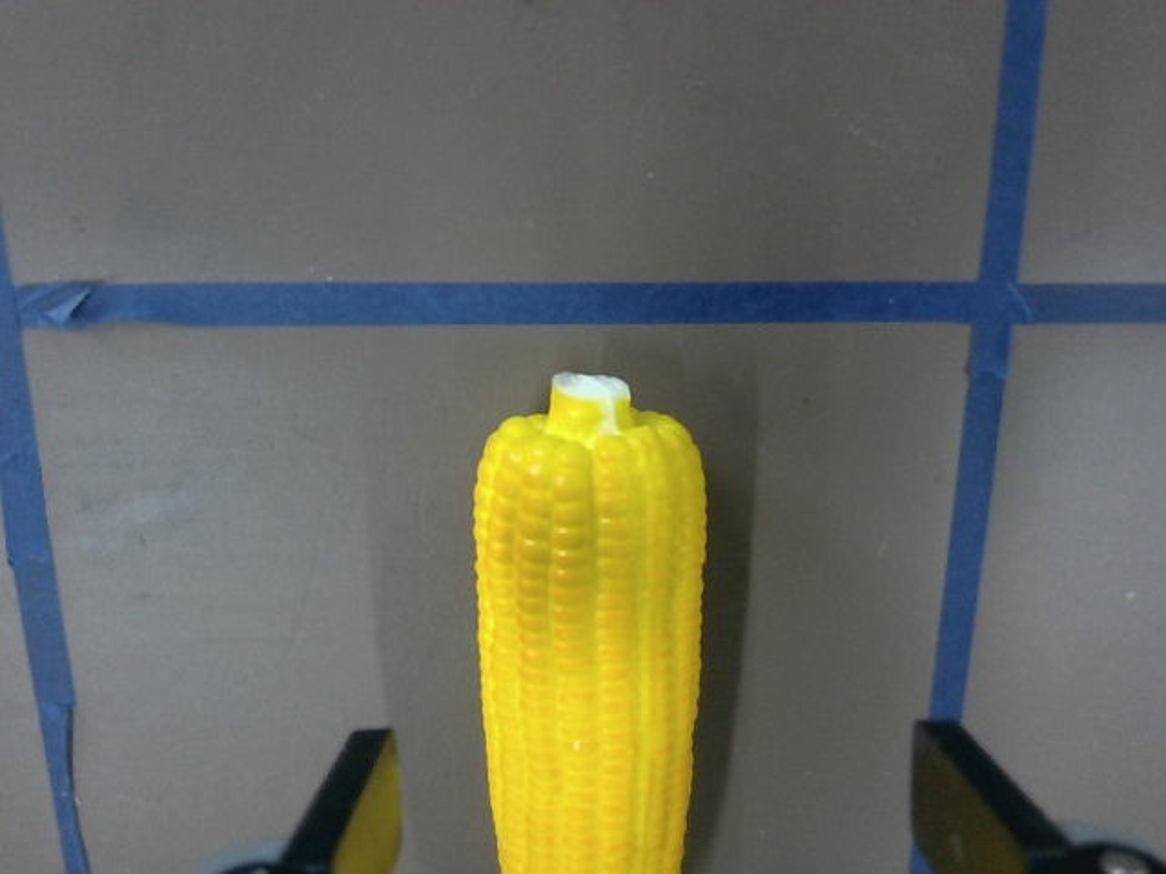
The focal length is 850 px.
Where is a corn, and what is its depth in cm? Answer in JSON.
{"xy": [589, 496], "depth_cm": 16.9}
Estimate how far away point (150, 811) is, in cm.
22.5
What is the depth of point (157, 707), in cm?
21.8
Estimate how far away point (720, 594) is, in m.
0.221
